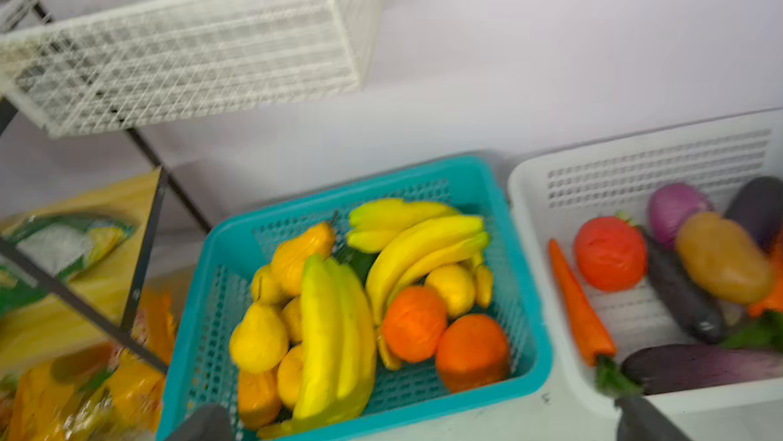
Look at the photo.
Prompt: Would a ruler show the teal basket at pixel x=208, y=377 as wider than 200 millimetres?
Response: Yes.

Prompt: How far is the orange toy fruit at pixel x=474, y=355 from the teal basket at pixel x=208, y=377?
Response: Approximately 272 millimetres.

